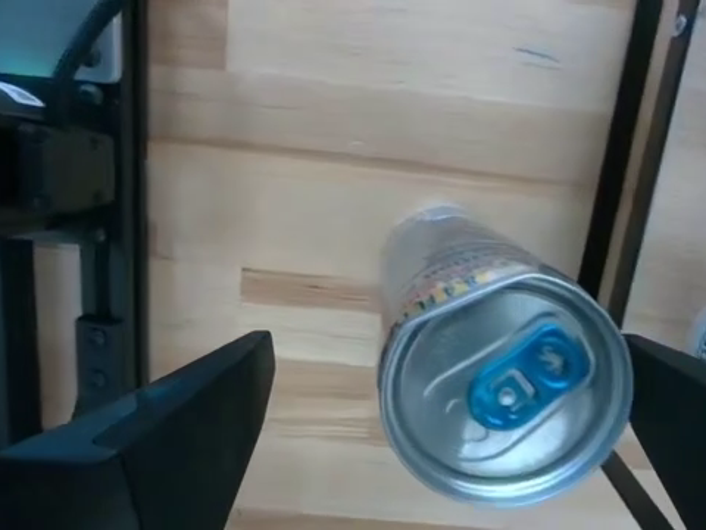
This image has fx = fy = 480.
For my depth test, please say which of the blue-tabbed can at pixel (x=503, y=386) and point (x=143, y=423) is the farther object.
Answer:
Farther: the blue-tabbed can at pixel (x=503, y=386)
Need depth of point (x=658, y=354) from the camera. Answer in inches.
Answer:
3.4 in.
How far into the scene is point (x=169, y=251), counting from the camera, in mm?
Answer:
The depth is 235 mm.
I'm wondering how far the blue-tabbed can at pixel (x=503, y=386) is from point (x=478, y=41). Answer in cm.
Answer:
Around 16.5 cm.
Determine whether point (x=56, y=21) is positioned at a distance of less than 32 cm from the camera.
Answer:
Yes.
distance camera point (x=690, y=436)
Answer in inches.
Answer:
I'd estimate 3.0 in.
